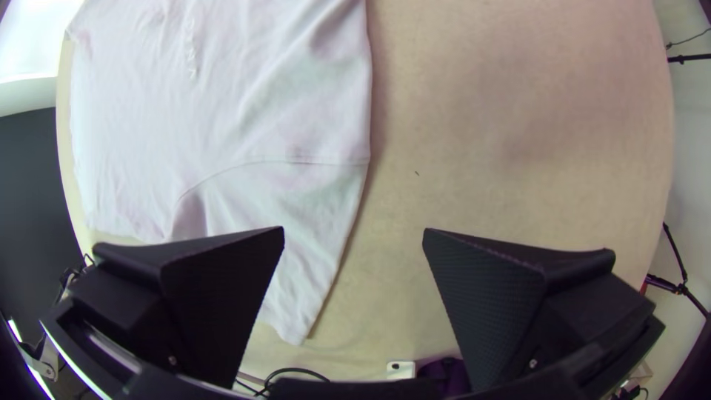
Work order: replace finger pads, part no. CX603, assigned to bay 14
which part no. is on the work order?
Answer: CX603
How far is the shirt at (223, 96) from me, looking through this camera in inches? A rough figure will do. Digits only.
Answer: 7
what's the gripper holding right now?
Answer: Nothing, the jaws are open
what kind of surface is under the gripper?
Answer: A light beige tabletop
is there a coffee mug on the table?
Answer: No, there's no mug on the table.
